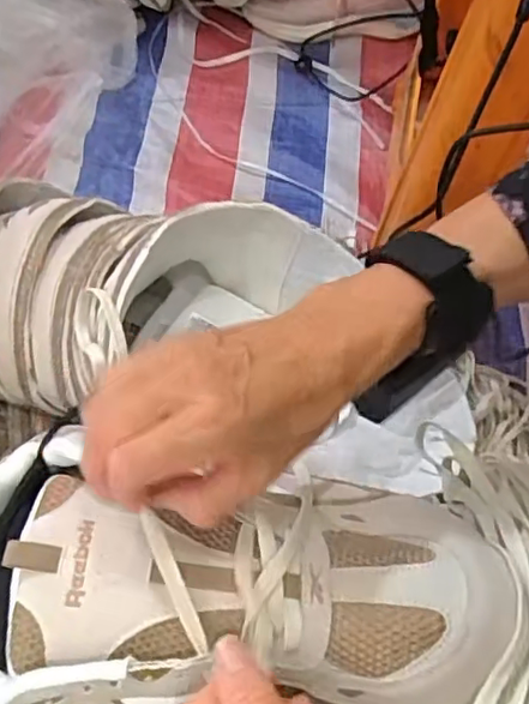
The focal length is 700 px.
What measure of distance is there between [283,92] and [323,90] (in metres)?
0.056

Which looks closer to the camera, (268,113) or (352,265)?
(352,265)

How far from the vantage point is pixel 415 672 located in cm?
31.8

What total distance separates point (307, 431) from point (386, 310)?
0.063m

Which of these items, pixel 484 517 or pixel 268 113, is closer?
pixel 484 517

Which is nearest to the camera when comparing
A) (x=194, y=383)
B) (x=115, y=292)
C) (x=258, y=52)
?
(x=194, y=383)

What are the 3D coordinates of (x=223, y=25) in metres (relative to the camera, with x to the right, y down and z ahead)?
(-0.057, -0.453, 0.941)

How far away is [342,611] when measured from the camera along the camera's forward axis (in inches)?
12.68

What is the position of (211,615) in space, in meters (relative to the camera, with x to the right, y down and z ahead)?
(-0.024, 0.116, 0.323)

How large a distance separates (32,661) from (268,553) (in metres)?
0.111

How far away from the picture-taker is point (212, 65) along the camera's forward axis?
0.916m

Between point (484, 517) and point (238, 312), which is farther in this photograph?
point (238, 312)

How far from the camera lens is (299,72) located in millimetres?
903

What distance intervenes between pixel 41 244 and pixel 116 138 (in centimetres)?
42.7

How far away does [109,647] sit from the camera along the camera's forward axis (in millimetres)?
316

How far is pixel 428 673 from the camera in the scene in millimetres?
318

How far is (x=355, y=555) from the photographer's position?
1.113ft

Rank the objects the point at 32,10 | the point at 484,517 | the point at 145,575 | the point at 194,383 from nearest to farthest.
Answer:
the point at 194,383, the point at 145,575, the point at 484,517, the point at 32,10

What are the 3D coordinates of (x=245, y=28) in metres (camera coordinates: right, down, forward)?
(-0.026, -0.447, 0.937)

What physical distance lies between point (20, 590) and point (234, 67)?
0.771 metres

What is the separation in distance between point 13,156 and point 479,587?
2.404ft

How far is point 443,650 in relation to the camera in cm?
31.6

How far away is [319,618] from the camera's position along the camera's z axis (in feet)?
1.056
